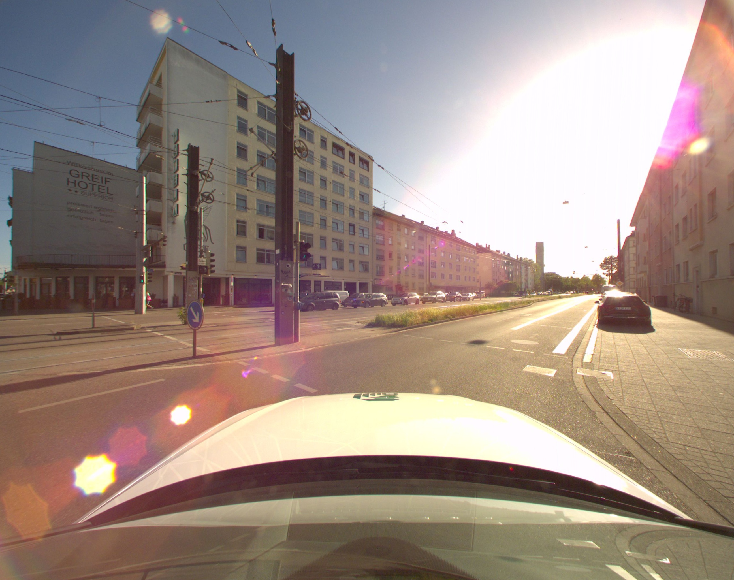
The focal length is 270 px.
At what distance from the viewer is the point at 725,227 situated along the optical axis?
12.7m

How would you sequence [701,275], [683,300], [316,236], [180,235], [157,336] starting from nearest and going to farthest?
[157,336] < [701,275] < [683,300] < [180,235] < [316,236]

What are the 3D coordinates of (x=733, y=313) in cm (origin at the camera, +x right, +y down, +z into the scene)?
(1589, 110, 1207)

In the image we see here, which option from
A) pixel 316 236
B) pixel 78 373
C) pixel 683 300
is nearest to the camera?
pixel 78 373

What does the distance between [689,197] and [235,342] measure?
89.6 feet

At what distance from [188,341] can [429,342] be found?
7057 millimetres

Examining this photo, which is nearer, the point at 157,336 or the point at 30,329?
the point at 157,336

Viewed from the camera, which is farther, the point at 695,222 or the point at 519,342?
the point at 695,222

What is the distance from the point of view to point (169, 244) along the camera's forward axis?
994 inches

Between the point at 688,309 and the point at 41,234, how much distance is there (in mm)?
54052

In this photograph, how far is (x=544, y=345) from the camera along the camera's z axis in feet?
25.2

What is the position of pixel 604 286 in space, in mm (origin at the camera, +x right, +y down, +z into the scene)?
(37773, -280, 44676)

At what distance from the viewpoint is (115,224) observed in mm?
31135

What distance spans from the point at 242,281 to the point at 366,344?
2715 cm

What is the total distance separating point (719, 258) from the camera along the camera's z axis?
1351cm

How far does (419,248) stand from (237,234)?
38874 mm

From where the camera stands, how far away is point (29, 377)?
14.9ft

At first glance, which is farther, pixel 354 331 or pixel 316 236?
pixel 316 236

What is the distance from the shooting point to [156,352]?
252 inches

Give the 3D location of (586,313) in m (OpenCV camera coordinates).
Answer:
(15.48, 1.82, 19.79)

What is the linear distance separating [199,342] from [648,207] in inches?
2055

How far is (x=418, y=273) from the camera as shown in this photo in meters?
58.9

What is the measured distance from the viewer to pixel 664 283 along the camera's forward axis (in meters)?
27.0
